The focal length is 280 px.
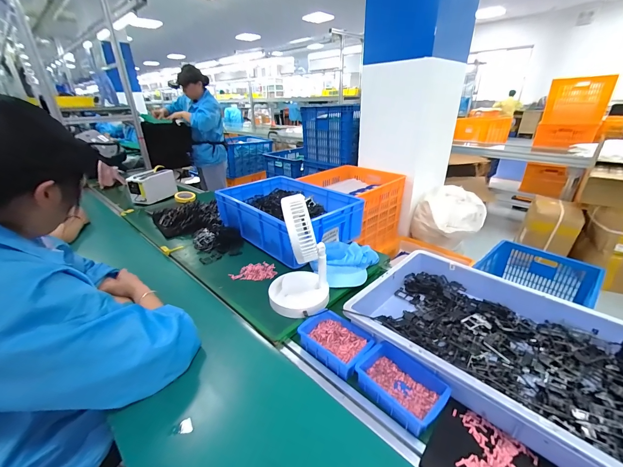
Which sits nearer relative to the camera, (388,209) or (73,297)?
(73,297)

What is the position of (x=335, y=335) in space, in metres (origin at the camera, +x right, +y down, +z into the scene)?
(0.052, 0.228, 0.620)

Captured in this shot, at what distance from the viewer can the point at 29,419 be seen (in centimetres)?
44.6

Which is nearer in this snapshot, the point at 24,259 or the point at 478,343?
the point at 24,259

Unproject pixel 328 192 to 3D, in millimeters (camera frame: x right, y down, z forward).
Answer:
(66, -162, 1113)

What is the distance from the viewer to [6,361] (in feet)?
1.218

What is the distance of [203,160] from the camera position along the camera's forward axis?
7.251 feet

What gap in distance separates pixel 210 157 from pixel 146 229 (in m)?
1.184

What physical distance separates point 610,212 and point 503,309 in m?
1.854

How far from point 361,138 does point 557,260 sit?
137.5 centimetres

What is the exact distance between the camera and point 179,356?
544 millimetres

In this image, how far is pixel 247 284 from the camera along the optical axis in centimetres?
81.1

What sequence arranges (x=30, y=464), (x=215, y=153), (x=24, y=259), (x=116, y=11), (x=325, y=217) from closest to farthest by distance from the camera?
(x=24, y=259), (x=30, y=464), (x=325, y=217), (x=116, y=11), (x=215, y=153)

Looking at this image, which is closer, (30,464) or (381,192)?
(30,464)

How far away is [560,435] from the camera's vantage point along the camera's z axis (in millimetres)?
376

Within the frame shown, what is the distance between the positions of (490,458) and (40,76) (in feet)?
7.557

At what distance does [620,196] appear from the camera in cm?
172.4

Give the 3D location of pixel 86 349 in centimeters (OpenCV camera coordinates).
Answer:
(-34.7, 17.9, 43.1)

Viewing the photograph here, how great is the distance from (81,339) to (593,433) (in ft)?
2.625

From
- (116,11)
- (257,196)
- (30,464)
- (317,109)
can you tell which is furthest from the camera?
(317,109)

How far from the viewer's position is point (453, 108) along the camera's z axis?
160.7 centimetres

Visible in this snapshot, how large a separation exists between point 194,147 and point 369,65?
1.393 m

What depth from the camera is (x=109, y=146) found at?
0.571 m
